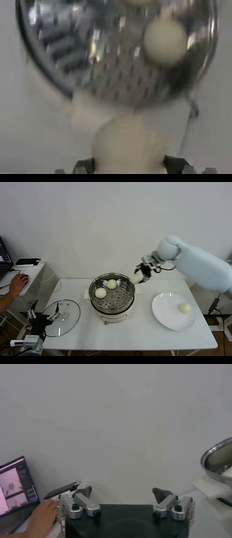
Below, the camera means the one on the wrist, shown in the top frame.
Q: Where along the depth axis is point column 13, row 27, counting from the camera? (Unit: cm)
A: Estimated at 47.3 centimetres.
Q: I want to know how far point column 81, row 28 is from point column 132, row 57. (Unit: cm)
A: Somewhere around 9.4 centimetres.
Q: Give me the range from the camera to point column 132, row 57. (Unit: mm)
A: About 398 millimetres from the camera.
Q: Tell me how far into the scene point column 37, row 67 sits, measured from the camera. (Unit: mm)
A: Close to 331 millimetres.
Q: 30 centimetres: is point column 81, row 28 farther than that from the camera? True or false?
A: true
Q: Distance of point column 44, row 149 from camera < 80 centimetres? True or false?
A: true
